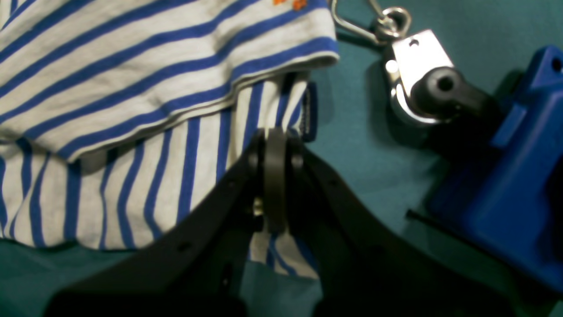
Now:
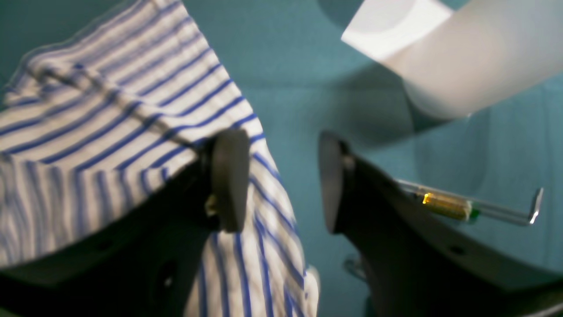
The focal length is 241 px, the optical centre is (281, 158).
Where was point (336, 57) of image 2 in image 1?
out of view
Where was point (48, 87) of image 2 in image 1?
out of view
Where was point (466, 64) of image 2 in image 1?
out of view
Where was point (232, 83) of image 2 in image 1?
out of view
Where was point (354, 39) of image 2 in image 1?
out of view
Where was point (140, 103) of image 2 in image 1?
out of view
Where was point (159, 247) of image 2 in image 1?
on the gripper
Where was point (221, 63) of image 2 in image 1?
out of view
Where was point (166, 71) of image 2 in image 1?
out of view
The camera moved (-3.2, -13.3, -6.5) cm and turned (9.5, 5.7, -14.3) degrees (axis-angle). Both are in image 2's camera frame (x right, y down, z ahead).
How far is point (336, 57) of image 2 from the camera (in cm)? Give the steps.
Same point in image 1: out of view, so can't triangulate
Estimated depth ≈ 21.9 cm
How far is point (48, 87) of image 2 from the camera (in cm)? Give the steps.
Same point in image 1: out of view, so can't triangulate
Estimated depth ≈ 20.2 cm
